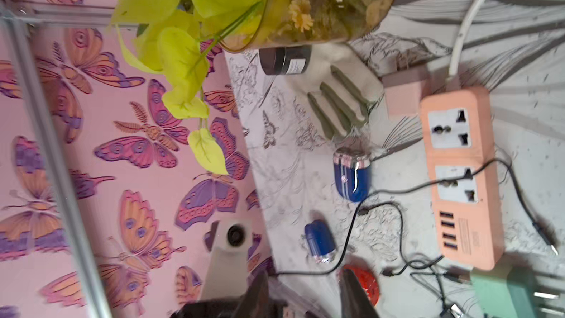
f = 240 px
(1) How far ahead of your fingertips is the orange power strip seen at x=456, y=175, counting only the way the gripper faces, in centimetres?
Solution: 13.1 cm.
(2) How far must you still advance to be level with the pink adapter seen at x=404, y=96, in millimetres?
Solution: 188 mm.
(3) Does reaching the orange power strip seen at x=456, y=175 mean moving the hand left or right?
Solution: Right.
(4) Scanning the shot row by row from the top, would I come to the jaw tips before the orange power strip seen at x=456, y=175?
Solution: No.
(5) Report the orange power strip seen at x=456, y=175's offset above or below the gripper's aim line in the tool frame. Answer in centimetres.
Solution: Down: 3.5 cm.
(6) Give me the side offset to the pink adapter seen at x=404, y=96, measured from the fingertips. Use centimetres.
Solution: Right: 10.5 cm.
